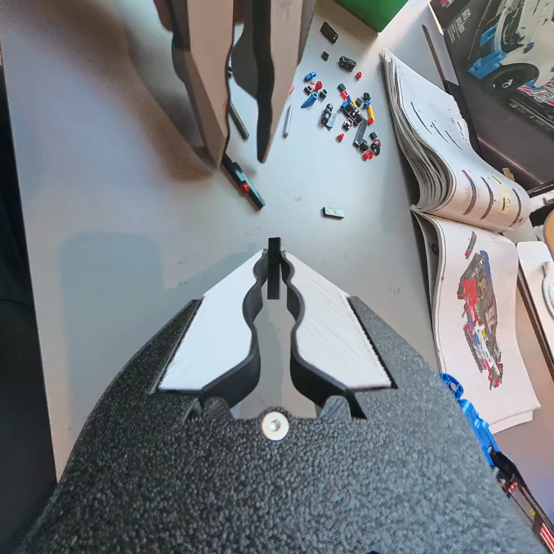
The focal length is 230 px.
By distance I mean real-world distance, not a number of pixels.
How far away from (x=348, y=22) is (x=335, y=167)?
25.5 cm

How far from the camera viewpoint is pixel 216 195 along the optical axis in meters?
0.179

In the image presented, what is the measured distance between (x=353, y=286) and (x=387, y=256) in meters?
0.066

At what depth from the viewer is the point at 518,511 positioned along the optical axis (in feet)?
0.510

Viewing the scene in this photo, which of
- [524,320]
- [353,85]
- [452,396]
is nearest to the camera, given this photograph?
[452,396]

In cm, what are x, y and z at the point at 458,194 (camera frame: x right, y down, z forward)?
(20.0, -9.1, 25.6)

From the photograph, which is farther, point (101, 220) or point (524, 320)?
point (524, 320)

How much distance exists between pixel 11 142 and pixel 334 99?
0.291 metres

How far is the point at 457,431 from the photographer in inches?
2.15

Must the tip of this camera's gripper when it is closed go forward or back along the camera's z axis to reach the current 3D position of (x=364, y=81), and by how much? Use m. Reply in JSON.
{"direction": "forward", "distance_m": 0.157}

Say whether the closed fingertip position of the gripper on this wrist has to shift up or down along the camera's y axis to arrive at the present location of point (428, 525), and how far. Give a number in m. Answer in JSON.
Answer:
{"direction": "down", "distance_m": 0.056}

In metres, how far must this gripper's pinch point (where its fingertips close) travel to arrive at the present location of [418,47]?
0.541

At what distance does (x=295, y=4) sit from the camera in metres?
0.137

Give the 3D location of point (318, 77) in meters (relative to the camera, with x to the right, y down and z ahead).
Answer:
(0.047, -0.230, 0.267)

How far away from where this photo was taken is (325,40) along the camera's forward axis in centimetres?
29.0

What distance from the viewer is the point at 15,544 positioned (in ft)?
0.424

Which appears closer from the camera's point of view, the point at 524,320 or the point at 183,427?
the point at 183,427

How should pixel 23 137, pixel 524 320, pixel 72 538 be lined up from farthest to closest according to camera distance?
pixel 524 320, pixel 23 137, pixel 72 538

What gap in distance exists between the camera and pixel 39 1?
152 millimetres

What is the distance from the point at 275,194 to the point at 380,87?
0.887ft

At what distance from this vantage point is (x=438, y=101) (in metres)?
0.392

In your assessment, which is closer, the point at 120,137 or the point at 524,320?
the point at 120,137

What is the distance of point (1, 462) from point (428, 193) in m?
0.412

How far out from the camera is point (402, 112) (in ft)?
1.014

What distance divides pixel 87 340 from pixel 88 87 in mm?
164

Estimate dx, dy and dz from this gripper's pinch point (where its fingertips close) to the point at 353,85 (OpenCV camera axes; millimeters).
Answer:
(99, -230, 144)

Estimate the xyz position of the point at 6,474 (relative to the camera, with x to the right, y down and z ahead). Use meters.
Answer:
(-0.150, 0.109, 0.129)
